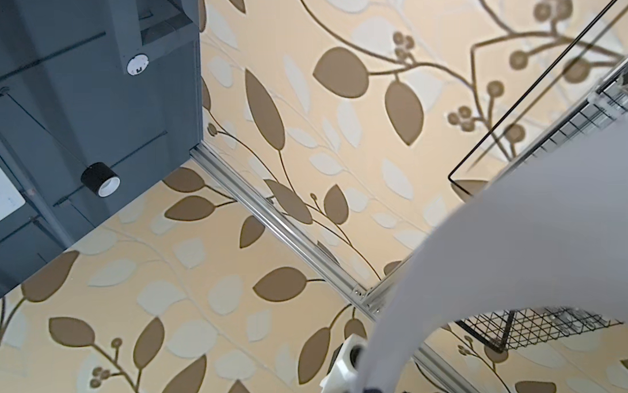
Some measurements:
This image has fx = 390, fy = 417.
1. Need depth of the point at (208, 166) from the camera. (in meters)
1.022 meters
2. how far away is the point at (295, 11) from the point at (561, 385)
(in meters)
0.692 meters
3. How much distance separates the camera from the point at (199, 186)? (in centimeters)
101.8 centimeters
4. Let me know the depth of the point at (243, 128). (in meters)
0.842 meters
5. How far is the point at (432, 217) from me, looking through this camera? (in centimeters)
58.8 centimeters
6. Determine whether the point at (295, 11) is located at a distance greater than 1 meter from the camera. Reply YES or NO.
NO
